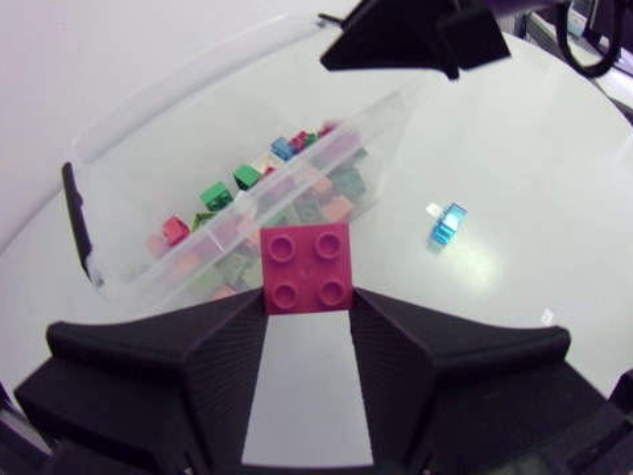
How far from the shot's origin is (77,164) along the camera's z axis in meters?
0.18

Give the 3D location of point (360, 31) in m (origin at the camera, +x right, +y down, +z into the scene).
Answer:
(0.022, -0.098, 0.118)

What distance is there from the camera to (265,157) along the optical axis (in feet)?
1.17

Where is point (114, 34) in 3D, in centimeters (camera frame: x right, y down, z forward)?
(-31.9, -31.2, 30.8)

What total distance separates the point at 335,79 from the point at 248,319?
0.28 m

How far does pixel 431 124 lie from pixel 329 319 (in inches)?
12.43

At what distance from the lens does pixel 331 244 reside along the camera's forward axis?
107 mm

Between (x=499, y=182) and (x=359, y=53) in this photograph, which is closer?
(x=359, y=53)

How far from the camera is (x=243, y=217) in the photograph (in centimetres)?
14.2

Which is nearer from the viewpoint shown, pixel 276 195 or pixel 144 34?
pixel 276 195

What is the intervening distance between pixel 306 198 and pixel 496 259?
0.24 meters

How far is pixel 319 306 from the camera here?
0.10m

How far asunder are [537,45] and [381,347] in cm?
150.8

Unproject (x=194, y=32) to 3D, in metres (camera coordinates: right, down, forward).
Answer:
(-0.215, -0.359, 0.404)

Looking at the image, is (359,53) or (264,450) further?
(264,450)

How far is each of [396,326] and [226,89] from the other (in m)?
0.28

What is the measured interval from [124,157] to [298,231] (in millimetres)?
224

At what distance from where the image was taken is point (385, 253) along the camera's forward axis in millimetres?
314

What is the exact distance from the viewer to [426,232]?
0.32 meters

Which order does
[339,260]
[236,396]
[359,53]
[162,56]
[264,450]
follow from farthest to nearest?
1. [162,56]
2. [264,450]
3. [359,53]
4. [339,260]
5. [236,396]

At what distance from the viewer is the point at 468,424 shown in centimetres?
3.6

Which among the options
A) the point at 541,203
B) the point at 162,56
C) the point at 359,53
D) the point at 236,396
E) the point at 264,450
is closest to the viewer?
the point at 236,396

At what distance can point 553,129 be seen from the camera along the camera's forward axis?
389mm
